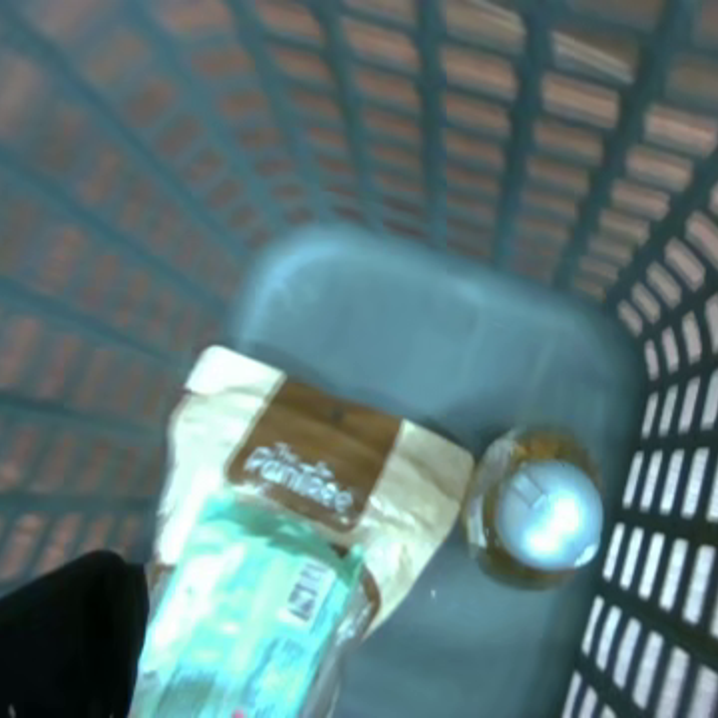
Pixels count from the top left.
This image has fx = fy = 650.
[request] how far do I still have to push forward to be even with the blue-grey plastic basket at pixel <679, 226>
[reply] About 180 millimetres.
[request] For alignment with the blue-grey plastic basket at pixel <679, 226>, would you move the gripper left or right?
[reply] Right.
